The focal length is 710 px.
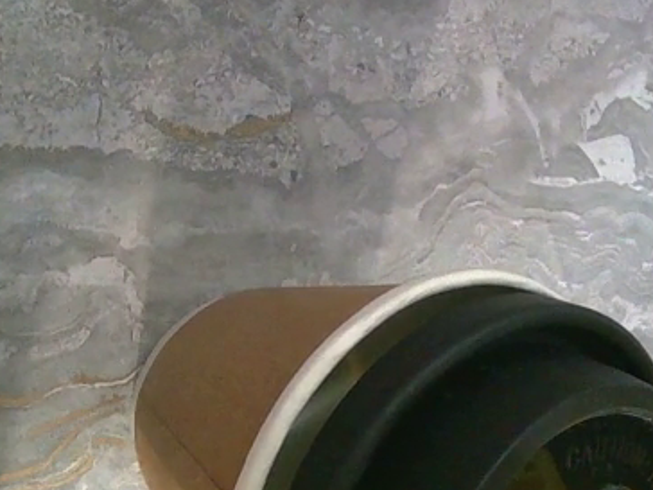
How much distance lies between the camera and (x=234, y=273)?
191 mm

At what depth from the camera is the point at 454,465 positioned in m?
0.085

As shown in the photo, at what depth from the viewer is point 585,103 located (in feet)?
0.855

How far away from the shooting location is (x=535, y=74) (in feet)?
0.806

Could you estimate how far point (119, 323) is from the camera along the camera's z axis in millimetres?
177

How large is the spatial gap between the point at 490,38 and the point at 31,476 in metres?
0.186

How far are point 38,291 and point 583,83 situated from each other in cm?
20.0

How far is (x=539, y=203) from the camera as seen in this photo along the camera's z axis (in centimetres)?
25.1

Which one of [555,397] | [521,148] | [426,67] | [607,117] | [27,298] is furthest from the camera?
[607,117]

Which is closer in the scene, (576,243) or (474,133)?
(474,133)

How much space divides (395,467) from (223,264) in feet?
0.359

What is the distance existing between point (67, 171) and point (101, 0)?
40 mm

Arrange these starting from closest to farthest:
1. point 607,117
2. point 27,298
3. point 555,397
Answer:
point 555,397, point 27,298, point 607,117

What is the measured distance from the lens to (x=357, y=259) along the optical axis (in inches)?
8.33

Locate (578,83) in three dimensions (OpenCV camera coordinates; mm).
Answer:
(95, -61, 258)

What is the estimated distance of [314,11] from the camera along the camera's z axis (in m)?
0.200

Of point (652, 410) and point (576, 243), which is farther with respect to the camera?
point (576, 243)

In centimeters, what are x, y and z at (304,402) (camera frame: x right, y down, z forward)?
(-0.3, 2.2, 9.8)

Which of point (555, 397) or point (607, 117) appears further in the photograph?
point (607, 117)

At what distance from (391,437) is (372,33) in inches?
5.82

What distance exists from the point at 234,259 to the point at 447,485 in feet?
0.384

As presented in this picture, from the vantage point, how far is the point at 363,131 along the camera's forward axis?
0.210 metres

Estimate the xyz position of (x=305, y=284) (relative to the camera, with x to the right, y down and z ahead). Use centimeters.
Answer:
(-0.5, 1.1, 20.3)
